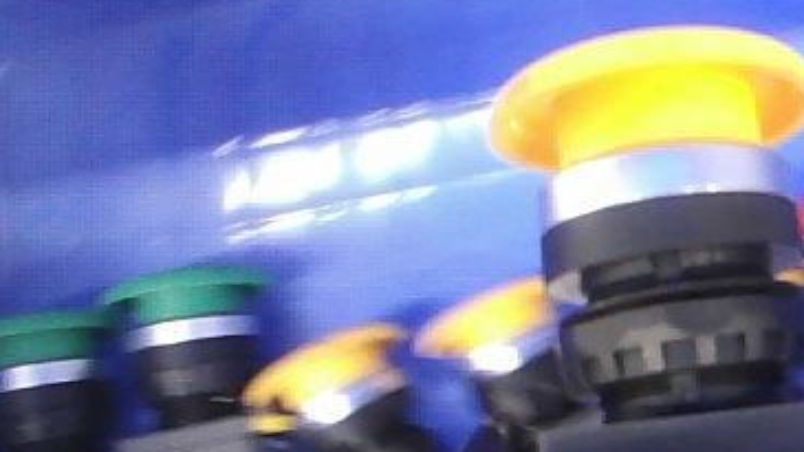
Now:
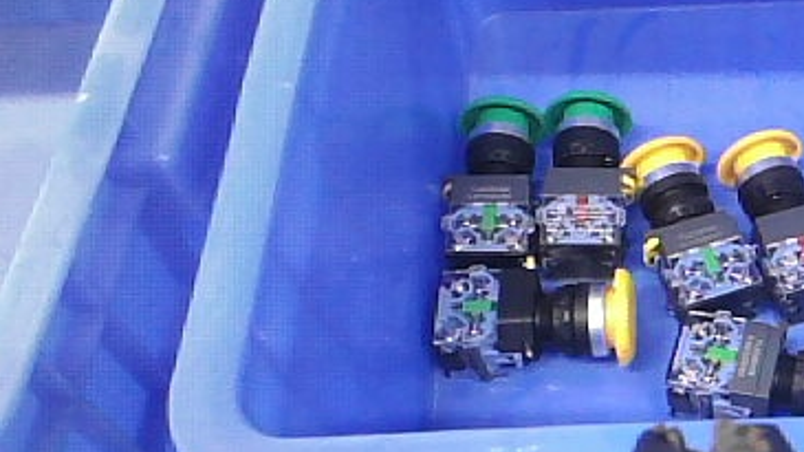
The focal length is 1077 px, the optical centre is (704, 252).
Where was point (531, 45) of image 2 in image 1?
[84, 110]
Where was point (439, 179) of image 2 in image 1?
out of view
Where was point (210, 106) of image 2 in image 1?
out of view
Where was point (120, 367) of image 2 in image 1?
out of view
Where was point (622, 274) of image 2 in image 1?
out of view
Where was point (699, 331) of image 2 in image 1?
out of view
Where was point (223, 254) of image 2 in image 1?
out of view
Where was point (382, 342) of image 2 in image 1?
out of view
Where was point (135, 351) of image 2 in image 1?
out of view
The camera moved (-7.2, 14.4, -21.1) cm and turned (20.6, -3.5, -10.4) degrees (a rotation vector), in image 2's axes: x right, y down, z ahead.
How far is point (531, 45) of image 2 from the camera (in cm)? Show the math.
Match in image 1: (84, 110)
Lens distortion: small
With the camera's turn undone = (84, 110) rotated by (-20.6, 3.5, 10.4) degrees = (169, 396)
Shift in x = 169 - 531 = -362 px
Pixels from centre = 169 - 704 = -535 px
Depth = (focal length * move right - pixels from centre * move ahead) / shift = (1077 * (-7.2) - (-535) * (-21.1)) / (-362) = (-7754.4 - 11288.5) / (-362) = -19042.9 / (-362) = 52.6 cm
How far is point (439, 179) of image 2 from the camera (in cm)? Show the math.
Match in image 1: out of view, so can't triangulate
Depth by eye: about 44.8 cm
